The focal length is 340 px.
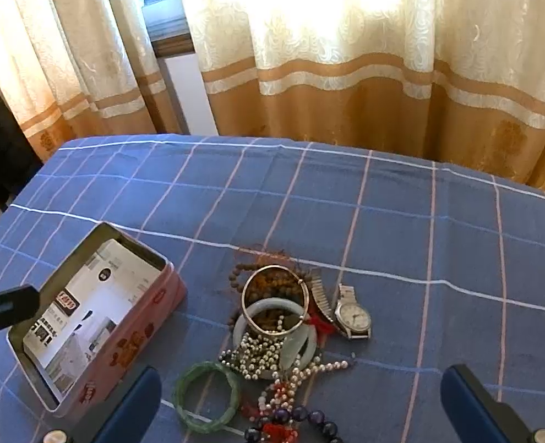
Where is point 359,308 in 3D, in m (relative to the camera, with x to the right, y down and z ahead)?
(0.080, 0.080, 0.297)

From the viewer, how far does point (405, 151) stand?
782 millimetres

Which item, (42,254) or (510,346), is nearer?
(510,346)

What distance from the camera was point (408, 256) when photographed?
33.2 centimetres

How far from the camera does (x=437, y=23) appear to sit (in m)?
0.549

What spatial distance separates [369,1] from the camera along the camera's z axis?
1.955ft

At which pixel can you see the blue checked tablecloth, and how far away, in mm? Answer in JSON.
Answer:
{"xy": [473, 248], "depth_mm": 323}

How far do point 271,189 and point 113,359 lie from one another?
0.910 ft

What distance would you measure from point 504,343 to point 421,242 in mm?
140

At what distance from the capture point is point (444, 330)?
269mm

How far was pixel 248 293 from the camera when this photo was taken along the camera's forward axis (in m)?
0.305

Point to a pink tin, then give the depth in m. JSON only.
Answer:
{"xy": [99, 322], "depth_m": 0.341}

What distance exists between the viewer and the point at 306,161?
1.497ft

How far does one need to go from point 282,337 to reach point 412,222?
7.94 inches

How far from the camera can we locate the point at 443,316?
0.279 m

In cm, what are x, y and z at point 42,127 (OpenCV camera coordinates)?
(-86.5, -38.5, 102.6)

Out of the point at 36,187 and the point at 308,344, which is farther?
the point at 36,187

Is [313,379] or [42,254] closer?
[313,379]

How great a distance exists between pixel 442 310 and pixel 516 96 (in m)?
0.562
